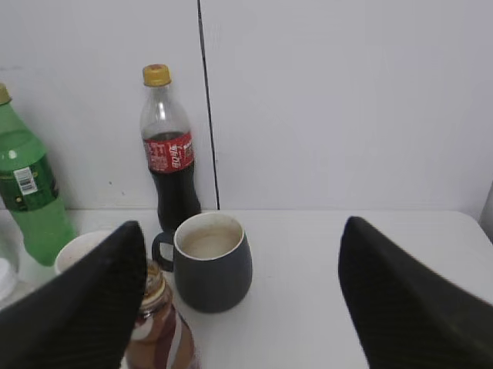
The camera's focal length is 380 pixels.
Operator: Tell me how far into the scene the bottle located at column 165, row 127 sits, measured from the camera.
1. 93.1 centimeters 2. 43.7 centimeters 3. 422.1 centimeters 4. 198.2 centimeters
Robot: 2. 43.7 centimeters
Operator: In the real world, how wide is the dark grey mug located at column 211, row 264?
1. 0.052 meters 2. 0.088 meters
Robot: 2. 0.088 meters
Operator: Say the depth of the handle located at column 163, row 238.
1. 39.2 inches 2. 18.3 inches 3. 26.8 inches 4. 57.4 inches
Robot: 2. 18.3 inches
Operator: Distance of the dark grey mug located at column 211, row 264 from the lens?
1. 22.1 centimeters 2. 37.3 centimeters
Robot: 2. 37.3 centimeters
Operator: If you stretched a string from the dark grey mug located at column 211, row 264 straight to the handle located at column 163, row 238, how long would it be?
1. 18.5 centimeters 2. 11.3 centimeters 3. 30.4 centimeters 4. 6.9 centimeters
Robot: 2. 11.3 centimeters
